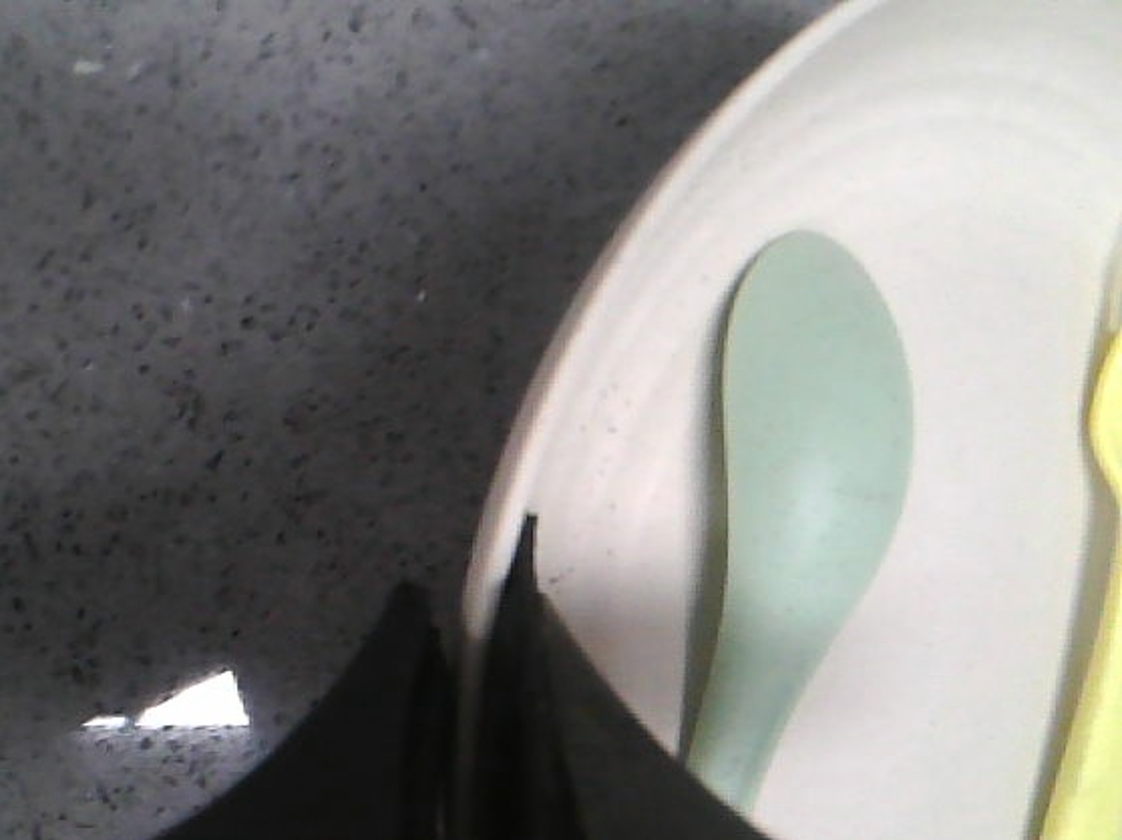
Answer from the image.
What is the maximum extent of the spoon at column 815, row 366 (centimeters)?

close to 8.5 centimeters

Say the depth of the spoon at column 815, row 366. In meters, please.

Its depth is about 0.172 meters.

